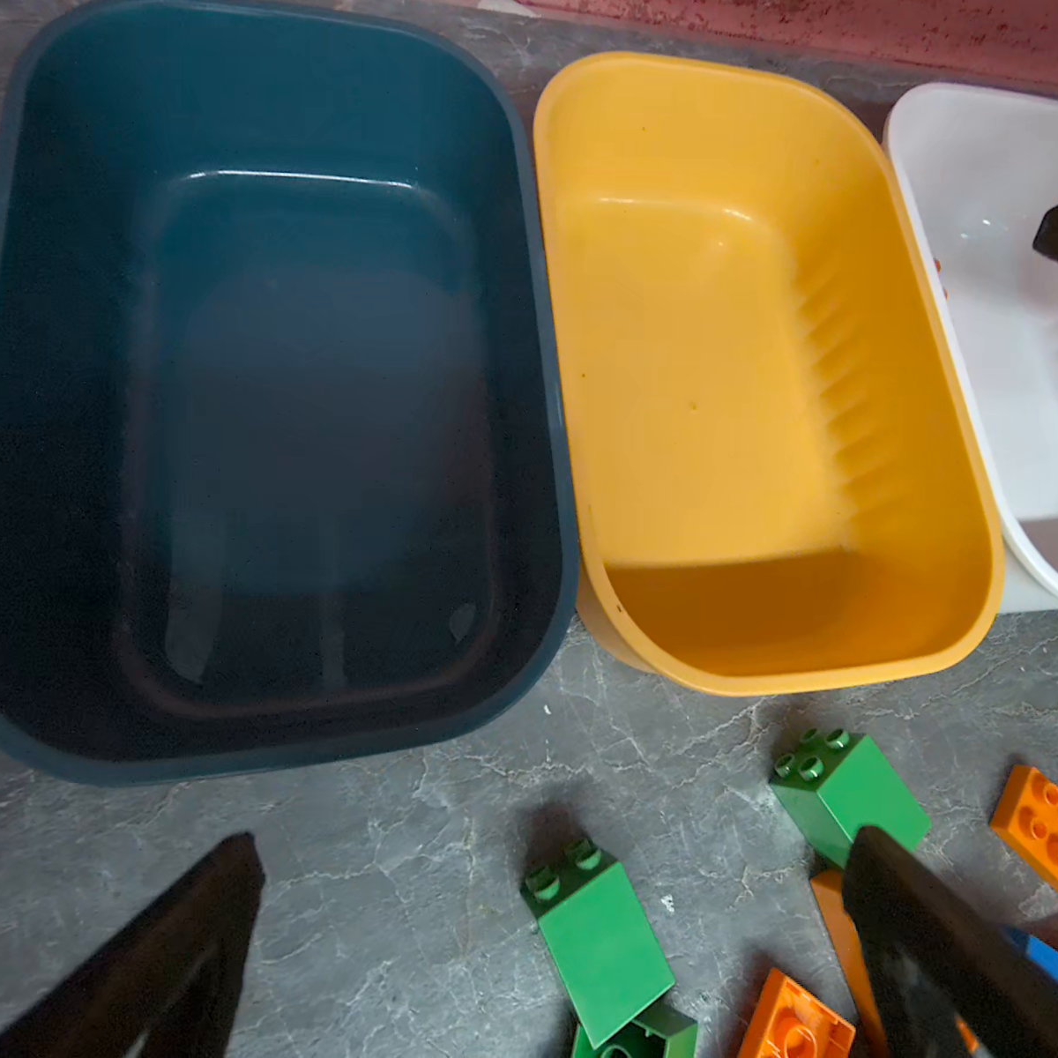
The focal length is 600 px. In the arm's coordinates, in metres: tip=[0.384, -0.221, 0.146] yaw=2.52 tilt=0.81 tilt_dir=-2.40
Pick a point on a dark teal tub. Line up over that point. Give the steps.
Dark teal tub: at (256, 567)
Spot straight below the gripper: (469, 795)
Offset right in the image ≈ -0.082 m
Offset up in the image ≈ 0.075 m
Image right, in the arm's axes = (cos(yaw), sin(yaw)) = (cos(2.52), sin(2.52)) = (-0.813, 0.582)
Image up, in the arm's axes = (-sin(yaw), cos(yaw)) = (-0.582, -0.813)
Move = offset right × image right + offset up × image up = -0.082 × (-0.813, 0.582) + 0.075 × (-0.582, -0.813) = (0.023, -0.109) m
New position = tip + move = (0.384, -0.221) + (0.023, -0.109) = (0.407, -0.330) m
Distance to move = √(0.023² + (-0.109)²) = 0.111 m
Already lined up (within 0.02 m)? 0.111 ≥ 0.02, so no
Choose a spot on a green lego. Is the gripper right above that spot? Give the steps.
Green lego: at (838, 787)
Spot straight below the gripper: (469, 795)
Offset right in the image ≈ 0.133 m
Offset up in the image ≈ 0.002 m
Image right, in the arm's axes = (cos(yaw), sin(yaw)) = (cos(2.52), sin(2.52)) = (-0.813, 0.582)
Image up, in the arm's axes = (-sin(yaw), cos(yaw)) = (-0.582, -0.813)
Move = offset right × image right + offset up × image up = 0.133 × (-0.813, 0.582) + 0.002 × (-0.582, -0.813) = (-0.109, 0.076) m
New position = tip + move = (0.384, -0.221) + (-0.109, 0.076) = (0.275, -0.145) m
Distance to move = √((-0.109)² + 0.076²) = 0.133 m
Lined up (within 0.02 m)? 0.133 ≥ 0.02, so no
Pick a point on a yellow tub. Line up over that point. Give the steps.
Yellow tub: at (785, 509)
Spot straight below the gripper: (469, 795)
Offset right in the image ≈ 0.142 m
Offset up in the image ≈ 0.113 m
Image right, in the arm's axes = (cos(yaw), sin(yaw)) = (cos(2.52), sin(2.52)) = (-0.813, 0.582)
Image up, in the arm's axes = (-sin(yaw), cos(yaw)) = (-0.582, -0.813)
Move = offset right × image right + offset up × image up = 0.142 × (-0.813, 0.582) + 0.113 × (-0.582, -0.813) = (-0.181, -0.009) m
New position = tip + move = (0.384, -0.221) + (-0.181, -0.009) = (0.203, -0.230) m
Distance to move = √((-0.181)² + (-0.009)²) = 0.181 m
Already lined up (within 0.02 m)? 0.181 ≥ 0.02, so no
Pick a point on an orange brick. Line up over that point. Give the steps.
Orange brick: at (1049, 831)
Spot straight below the gripper: (469, 795)
Offset right in the image ≈ 0.253 m
Offset up in the image ≈ -0.020 m
Image right, in the arm's axes = (cos(yaw), sin(yaw)) = (cos(2.52), sin(2.52)) = (-0.813, 0.582)
Image up, in the arm's axes = (-sin(yaw), cos(yaw)) = (-0.582, -0.813)
Move = offset right × image right + offset up × image up = 0.253 × (-0.813, 0.582) + (-0.020) × (-0.582, -0.813) = (-0.194, 0.164) m
New position = tip + move = (0.384, -0.221) + (-0.194, 0.164) = (0.190, -0.057) m
Distance to move = √((-0.194)² + 0.164²) = 0.254 m
Already lined up (within 0.02 m)? 0.254 ≥ 0.02, so no
